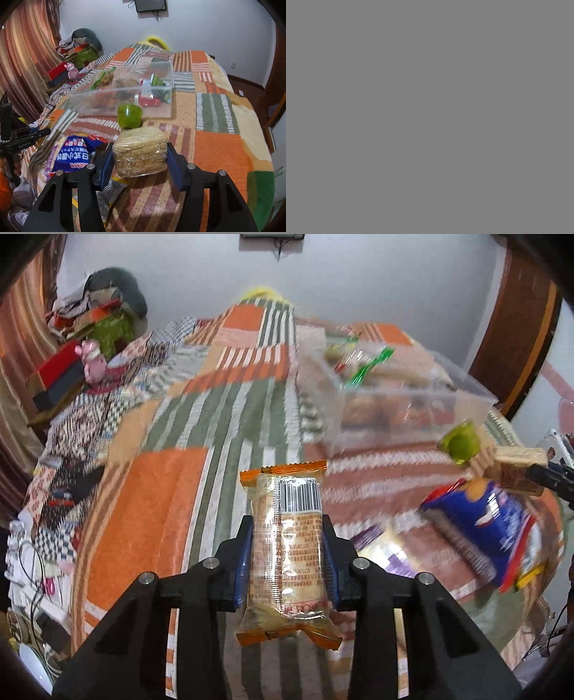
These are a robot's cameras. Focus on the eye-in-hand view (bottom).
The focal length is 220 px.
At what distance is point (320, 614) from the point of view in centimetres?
8.0

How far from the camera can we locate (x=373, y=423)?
7.74 inches

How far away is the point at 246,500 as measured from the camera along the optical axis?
0.598 ft

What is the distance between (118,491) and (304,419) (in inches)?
9.40

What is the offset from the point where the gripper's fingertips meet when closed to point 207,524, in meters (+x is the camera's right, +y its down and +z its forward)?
(-0.066, 0.013, 0.036)

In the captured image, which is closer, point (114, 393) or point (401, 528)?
point (401, 528)

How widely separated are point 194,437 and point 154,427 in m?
0.081

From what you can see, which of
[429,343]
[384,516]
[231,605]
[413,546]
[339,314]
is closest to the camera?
[231,605]

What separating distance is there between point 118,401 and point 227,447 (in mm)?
496

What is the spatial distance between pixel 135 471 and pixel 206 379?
0.645 ft

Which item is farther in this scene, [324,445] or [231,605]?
[324,445]

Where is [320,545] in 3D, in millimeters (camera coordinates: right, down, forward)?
(15, 37, 97)

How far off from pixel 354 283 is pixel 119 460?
171.2cm

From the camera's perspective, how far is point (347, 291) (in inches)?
46.19

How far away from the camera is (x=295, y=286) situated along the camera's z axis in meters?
1.140

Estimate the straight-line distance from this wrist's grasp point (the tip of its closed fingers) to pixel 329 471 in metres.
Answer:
0.089

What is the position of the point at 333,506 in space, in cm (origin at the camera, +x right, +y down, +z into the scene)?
(3.8, 3.5, 17.9)

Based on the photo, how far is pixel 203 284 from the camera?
1032mm

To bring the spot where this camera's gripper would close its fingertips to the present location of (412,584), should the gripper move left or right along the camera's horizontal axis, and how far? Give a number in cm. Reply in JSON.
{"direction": "right", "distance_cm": 4.7}

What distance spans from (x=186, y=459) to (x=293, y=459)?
0.111 meters

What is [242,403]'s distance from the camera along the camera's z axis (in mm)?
259

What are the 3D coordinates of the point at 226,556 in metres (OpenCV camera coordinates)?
(-0.025, 0.037, 0.082)

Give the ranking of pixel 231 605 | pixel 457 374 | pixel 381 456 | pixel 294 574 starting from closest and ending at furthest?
1. pixel 231 605
2. pixel 294 574
3. pixel 381 456
4. pixel 457 374

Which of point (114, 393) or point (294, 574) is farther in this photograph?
point (114, 393)

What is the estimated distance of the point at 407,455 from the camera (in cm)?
20.7

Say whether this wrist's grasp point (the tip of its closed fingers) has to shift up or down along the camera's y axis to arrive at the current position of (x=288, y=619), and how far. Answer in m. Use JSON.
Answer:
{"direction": "down", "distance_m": 0.033}

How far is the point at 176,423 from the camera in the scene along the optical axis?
0.256m
